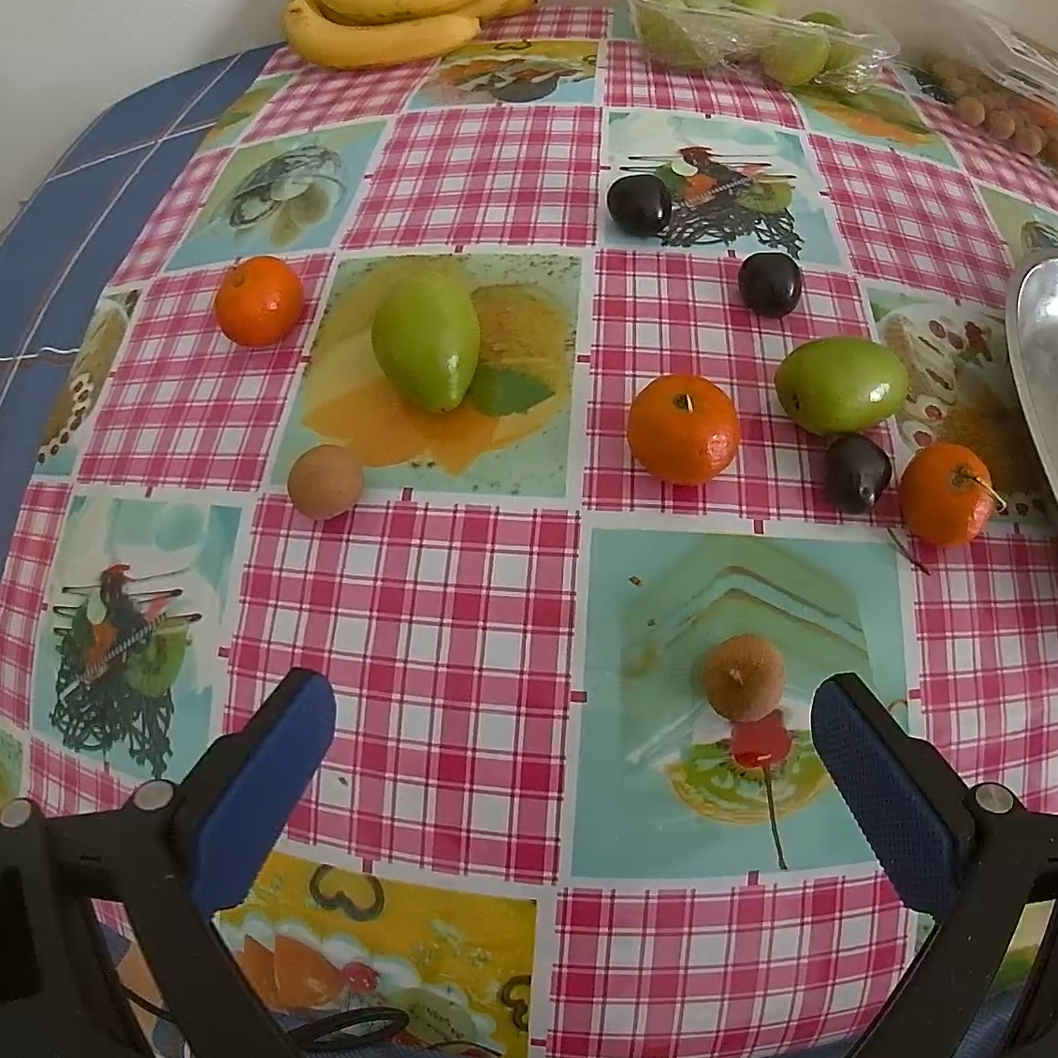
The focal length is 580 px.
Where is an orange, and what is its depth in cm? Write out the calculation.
Pixel: (680, 422)
Opposite edges: (627, 423), (739, 435)
Apparent size = √((739 - 627)² + (435 - 423)²) = 113 px
Physical size ≈ 3.7 cm
Distance from the camera = focal length · physical size / apparent size = 580 · 3.7 / 113 = 19.0 cm
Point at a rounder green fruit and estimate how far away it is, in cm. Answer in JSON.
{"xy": [836, 384], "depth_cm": 17.9}
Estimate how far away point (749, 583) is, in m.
0.19
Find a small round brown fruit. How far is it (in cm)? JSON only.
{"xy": [743, 674], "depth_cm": 15.5}
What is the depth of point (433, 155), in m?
0.27
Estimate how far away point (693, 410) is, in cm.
17.6
